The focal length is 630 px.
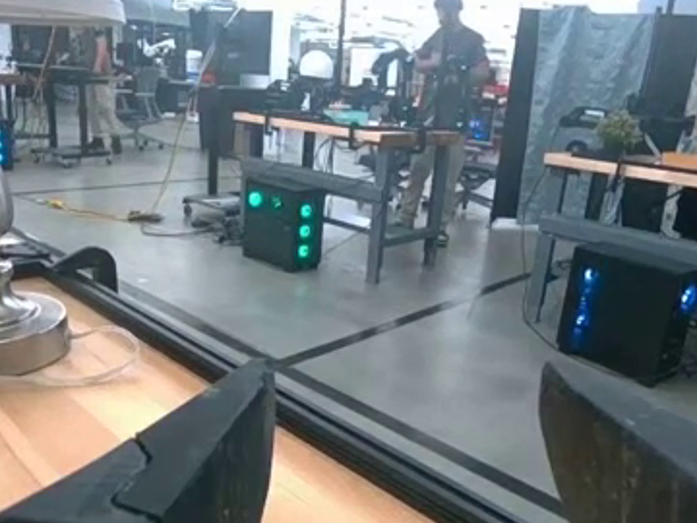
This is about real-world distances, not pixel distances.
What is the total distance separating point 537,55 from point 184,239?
2.60 m

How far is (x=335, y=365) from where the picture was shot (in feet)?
8.59

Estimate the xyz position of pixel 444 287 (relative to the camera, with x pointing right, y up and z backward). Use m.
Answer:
(0.572, -0.161, -3.750)

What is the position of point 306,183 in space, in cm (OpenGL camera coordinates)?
(-25.8, 48.0, -392.0)

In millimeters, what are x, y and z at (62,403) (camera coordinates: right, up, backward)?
(-219, -109, -470)

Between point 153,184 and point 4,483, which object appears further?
point 153,184

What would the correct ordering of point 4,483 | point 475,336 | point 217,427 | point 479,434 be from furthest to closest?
point 475,336 > point 479,434 > point 4,483 > point 217,427

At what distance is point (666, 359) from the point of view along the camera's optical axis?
265.9 cm

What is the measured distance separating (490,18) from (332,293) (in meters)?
2.34

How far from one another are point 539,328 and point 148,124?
3.97 m

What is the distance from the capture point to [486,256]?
4448mm

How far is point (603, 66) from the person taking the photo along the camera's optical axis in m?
3.76

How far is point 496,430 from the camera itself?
216.2 cm

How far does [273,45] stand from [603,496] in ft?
16.80

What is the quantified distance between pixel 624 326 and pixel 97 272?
2.47 meters

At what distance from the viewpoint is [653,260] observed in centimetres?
263.0

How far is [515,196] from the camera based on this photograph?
415.2 cm

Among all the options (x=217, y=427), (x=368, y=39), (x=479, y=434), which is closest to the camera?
(x=217, y=427)

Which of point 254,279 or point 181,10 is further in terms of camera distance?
point 181,10

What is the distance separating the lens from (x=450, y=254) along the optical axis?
14.588 ft

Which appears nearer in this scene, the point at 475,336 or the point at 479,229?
the point at 475,336

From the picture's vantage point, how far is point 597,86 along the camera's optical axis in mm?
3796
